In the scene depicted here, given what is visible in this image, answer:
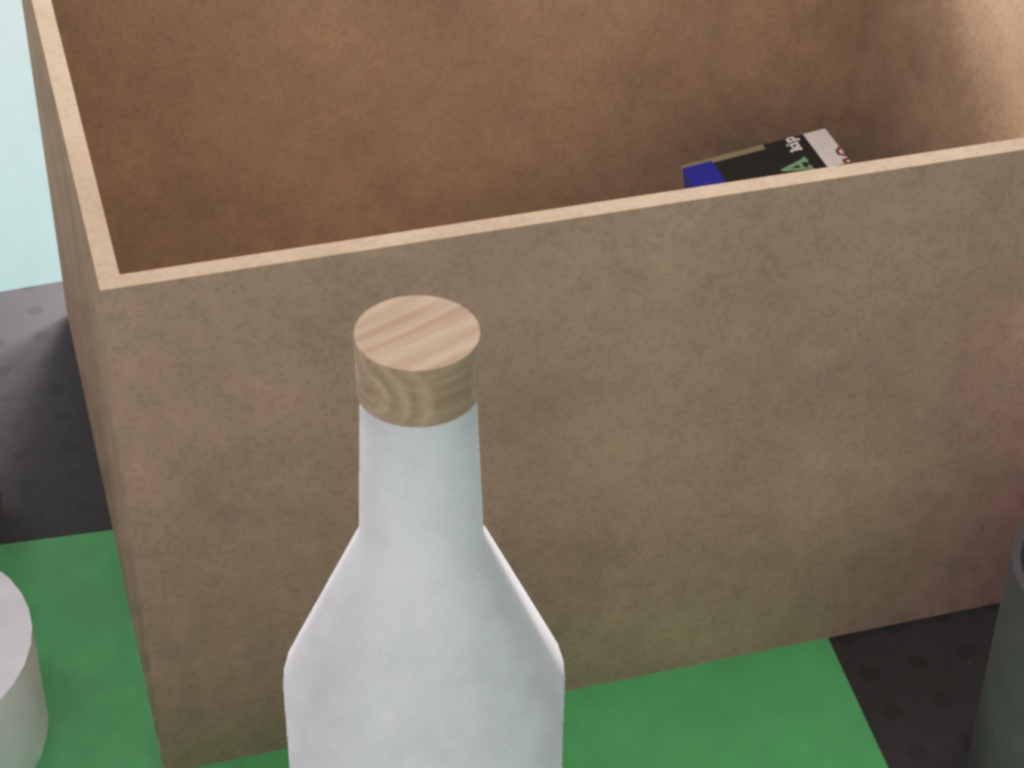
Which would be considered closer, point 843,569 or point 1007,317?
point 1007,317

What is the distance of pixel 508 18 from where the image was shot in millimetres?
983

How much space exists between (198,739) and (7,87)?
4.541 feet

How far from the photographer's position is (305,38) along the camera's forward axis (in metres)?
0.960

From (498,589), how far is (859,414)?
0.271 m

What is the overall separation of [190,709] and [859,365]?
272 millimetres

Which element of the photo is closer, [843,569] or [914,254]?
[914,254]

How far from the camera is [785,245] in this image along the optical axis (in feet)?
2.379

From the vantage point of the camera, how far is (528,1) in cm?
98.1

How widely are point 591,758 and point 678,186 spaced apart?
36.2 cm

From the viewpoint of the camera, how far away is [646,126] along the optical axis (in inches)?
41.01

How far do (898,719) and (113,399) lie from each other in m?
0.329

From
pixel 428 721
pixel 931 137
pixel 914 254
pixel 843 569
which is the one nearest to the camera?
pixel 428 721

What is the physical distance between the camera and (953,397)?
2.598 feet

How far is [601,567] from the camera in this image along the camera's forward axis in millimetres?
794

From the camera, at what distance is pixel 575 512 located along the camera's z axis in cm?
77.3

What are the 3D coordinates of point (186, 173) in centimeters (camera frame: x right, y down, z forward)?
(-15.0, -9.7, 98.5)

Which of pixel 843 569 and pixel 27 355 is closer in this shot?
pixel 843 569

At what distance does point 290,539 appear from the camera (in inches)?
29.22

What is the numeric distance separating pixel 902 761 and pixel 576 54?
377 mm

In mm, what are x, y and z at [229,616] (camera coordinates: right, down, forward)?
(-100, 82, 756)

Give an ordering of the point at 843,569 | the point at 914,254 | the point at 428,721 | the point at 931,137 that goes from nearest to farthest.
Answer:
the point at 428,721, the point at 914,254, the point at 843,569, the point at 931,137

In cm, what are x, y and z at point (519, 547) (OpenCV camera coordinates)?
(0.3, 5.9, 77.6)
